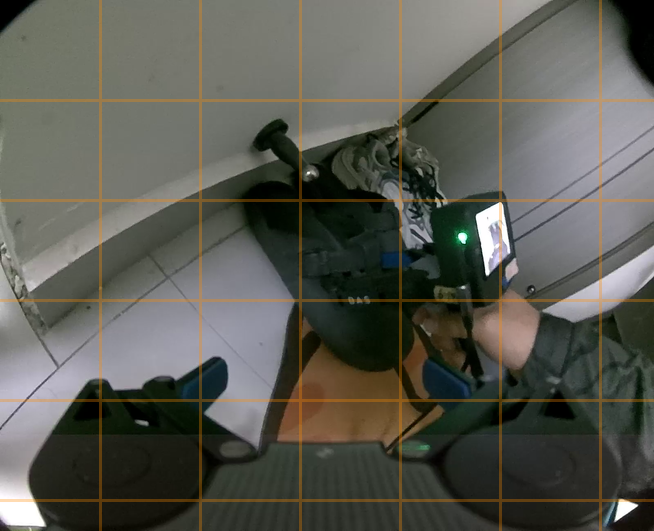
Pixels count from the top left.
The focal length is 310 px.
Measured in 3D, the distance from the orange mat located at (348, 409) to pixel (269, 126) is 0.332 meters.
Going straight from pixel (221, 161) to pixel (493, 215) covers 0.248 meters.
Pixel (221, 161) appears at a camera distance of 0.268 meters.
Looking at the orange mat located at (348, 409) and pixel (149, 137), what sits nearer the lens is pixel (149, 137).
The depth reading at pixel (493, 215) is 0.190 meters.
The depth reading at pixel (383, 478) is 0.049 meters.
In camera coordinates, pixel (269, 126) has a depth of 0.274 meters.
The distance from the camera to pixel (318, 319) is 0.339 meters.
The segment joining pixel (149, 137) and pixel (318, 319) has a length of 0.252 meters.
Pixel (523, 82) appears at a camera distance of 0.554 meters.
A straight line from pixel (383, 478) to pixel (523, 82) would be 0.959 meters long.
